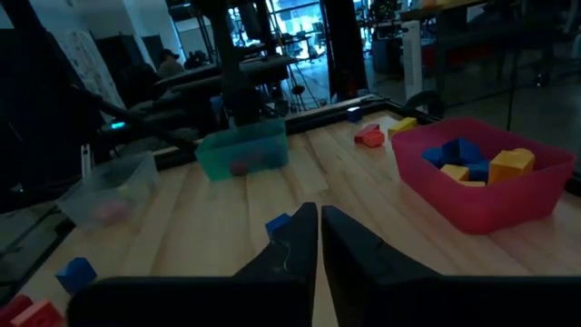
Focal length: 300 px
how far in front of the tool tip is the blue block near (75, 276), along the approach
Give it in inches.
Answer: 8.1 inches
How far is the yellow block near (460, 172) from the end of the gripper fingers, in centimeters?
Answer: 33.7 centimeters
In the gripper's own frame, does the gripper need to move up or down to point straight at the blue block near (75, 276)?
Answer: Down
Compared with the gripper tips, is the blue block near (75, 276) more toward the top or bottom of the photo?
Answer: Bottom
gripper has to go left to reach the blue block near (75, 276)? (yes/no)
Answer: Yes
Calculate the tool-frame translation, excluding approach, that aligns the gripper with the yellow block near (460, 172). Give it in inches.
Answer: 8.0 inches right, 3.3 inches down
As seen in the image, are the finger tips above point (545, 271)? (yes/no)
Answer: Yes
